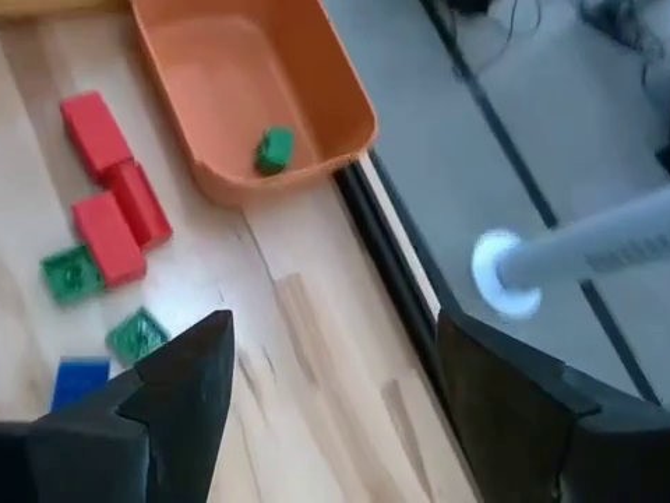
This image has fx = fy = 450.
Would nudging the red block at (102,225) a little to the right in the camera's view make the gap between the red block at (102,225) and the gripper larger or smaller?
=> Smaller
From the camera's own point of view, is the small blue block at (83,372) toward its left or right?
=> Left
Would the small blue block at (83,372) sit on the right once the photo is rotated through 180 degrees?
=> Yes
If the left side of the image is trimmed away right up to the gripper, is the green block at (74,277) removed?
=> Yes
